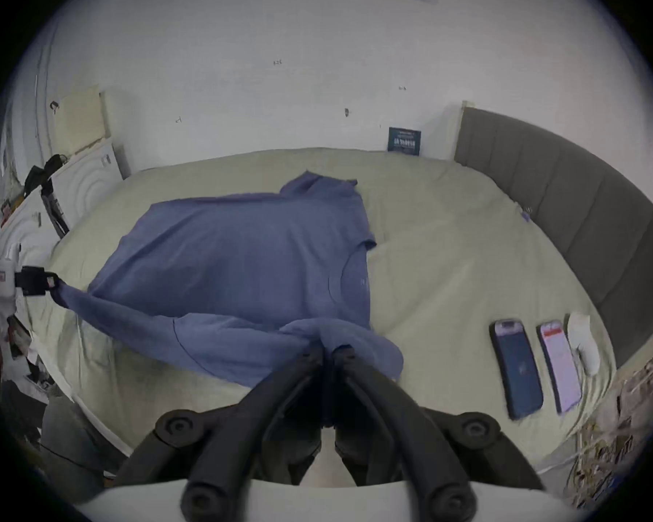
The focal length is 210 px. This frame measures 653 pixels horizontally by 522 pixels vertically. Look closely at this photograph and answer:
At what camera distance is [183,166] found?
89.7 centimetres

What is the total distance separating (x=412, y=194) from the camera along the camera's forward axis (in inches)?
19.84

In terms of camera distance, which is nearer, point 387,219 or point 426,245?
point 426,245

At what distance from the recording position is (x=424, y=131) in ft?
2.848

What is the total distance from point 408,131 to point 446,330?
1033 mm

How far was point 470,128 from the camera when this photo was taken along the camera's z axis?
2.195 feet

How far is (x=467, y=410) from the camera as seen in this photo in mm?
164

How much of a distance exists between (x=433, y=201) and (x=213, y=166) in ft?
2.946

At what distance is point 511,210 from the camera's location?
16.65 inches

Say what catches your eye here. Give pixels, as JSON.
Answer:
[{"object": "grey headboard", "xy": [573, 202]}]

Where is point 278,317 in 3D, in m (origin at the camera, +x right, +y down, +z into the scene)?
(-0.062, 0.072, 0.255)

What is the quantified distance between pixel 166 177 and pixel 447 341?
119.6 cm

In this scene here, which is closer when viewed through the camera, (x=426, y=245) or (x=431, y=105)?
(x=426, y=245)

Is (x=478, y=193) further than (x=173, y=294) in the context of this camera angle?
Yes

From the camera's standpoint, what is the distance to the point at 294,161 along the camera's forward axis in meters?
0.753

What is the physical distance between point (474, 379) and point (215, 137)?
1375 millimetres

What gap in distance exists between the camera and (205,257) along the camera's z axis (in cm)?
33.1

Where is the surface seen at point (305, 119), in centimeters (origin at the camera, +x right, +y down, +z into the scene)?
(-11.2, -70.5, 87.6)
